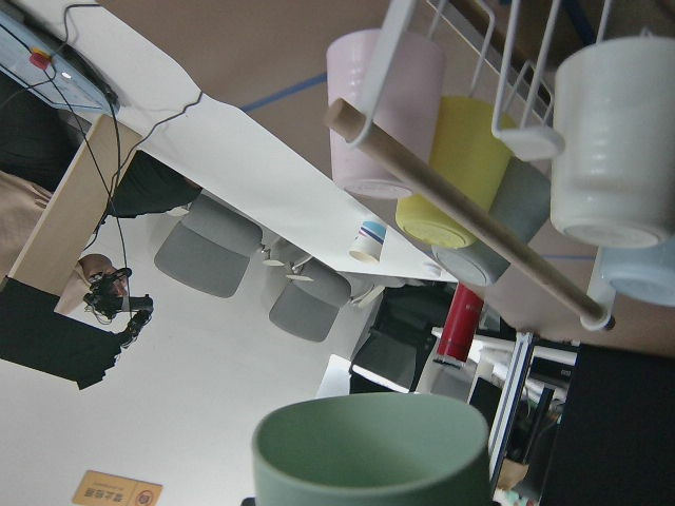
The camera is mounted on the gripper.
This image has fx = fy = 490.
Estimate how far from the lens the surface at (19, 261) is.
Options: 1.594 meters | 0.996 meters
0.996 meters
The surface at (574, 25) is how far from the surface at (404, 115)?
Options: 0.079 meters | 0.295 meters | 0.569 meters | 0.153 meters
0.153 meters
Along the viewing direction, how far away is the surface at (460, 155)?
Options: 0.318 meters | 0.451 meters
0.318 meters
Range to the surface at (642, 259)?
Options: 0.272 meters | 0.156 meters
0.272 meters
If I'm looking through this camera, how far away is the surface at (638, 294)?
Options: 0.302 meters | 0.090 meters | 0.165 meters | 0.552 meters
0.302 meters
